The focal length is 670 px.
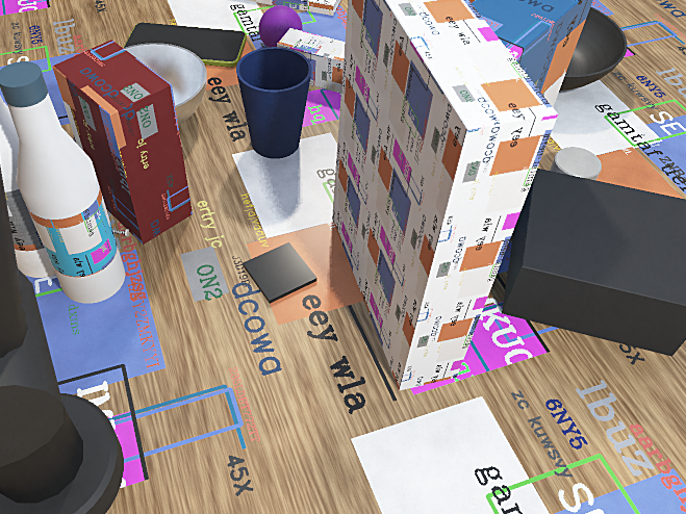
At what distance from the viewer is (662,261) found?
593 millimetres

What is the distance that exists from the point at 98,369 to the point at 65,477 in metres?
0.123

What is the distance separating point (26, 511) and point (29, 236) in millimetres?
240

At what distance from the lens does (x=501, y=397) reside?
0.579 metres

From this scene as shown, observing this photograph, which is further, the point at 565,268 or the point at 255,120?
the point at 255,120

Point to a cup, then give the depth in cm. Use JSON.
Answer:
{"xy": [274, 107], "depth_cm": 68.5}

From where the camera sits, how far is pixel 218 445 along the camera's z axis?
533 mm

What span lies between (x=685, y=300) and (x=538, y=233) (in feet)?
0.411

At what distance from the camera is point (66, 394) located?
20.31 inches

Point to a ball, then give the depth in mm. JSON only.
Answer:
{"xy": [278, 24], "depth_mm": 838}

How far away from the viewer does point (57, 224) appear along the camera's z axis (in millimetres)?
527

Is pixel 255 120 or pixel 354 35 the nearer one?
pixel 354 35

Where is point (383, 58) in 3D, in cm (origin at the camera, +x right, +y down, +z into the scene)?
(2.7, -13.4, 46.0)

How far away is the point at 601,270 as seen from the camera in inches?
22.96

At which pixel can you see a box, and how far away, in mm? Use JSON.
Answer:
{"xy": [127, 136], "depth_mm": 562}

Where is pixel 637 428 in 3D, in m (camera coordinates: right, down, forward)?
(0.240, 0.140, 0.570)

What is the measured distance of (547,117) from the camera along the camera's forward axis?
36.9 centimetres

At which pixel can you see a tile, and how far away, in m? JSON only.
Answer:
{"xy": [279, 272], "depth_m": 0.643}

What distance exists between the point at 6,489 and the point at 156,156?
30.2 centimetres

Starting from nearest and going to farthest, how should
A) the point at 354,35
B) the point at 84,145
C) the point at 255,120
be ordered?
the point at 354,35
the point at 84,145
the point at 255,120

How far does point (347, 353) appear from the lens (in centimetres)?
59.6
